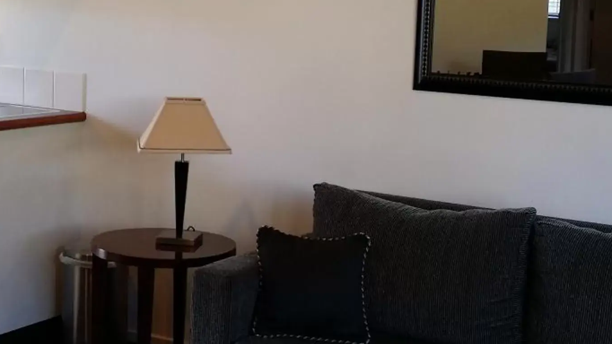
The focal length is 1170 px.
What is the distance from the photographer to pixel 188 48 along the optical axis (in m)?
4.41

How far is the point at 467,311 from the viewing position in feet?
11.4

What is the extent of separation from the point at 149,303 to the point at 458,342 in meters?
1.06

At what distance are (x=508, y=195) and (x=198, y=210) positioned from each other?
4.13 feet

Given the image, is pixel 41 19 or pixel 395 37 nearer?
pixel 395 37

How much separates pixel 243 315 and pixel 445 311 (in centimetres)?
61

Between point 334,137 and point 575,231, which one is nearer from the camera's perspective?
point 575,231

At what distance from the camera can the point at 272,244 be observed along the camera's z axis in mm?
3616

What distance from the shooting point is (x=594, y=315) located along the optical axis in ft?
10.9

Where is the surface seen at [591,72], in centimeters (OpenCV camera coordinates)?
(88, -31, 365)

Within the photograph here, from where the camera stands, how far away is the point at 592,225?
3592 mm

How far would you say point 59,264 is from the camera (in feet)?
15.2

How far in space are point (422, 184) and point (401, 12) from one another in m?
0.59

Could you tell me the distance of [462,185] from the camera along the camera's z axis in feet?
12.9

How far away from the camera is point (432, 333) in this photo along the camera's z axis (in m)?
3.55

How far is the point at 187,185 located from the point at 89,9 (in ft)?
2.82

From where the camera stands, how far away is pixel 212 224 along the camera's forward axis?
4479mm

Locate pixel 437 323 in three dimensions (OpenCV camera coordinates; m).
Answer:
(0.39, 0.45, 3.53)

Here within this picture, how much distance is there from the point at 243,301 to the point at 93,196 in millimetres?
1371

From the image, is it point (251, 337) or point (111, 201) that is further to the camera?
point (111, 201)

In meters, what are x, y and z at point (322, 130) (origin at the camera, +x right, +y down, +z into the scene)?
(0.06, -0.15, 4.17)
